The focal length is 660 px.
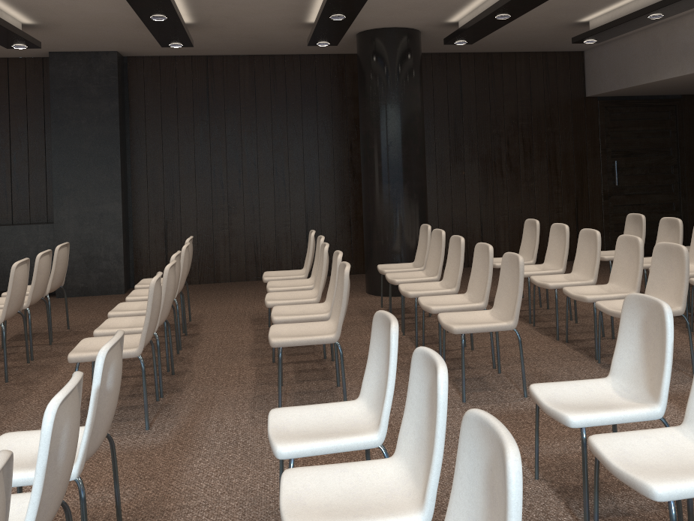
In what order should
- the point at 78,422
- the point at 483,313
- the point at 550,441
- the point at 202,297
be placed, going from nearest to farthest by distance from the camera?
1. the point at 78,422
2. the point at 550,441
3. the point at 483,313
4. the point at 202,297

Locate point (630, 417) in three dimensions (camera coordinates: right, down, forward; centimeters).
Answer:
(119, 64, 287)

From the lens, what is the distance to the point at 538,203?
9.76m

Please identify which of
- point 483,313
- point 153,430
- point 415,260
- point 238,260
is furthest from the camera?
point 238,260

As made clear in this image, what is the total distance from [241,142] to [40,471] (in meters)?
7.40

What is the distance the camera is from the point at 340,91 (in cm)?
913

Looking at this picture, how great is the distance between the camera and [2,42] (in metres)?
6.41

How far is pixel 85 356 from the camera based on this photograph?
410 cm

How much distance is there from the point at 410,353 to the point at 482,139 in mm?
4912

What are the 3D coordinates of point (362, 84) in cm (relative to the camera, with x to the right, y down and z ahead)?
(18, -210, 768)

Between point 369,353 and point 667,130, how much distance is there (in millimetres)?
8738

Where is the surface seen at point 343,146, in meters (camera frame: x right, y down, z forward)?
(-0.05, -1.61, 9.24)

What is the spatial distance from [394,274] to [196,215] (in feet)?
12.1

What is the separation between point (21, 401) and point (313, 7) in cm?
426

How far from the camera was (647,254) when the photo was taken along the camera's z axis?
10260mm

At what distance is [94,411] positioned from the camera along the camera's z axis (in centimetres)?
257

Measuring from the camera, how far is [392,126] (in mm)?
7546

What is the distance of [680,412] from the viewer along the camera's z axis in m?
4.10

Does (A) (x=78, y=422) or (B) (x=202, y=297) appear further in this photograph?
(B) (x=202, y=297)

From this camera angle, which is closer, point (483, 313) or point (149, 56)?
point (483, 313)

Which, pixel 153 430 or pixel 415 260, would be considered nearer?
pixel 153 430

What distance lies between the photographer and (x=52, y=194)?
28.8 ft

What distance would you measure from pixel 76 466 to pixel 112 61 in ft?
22.7
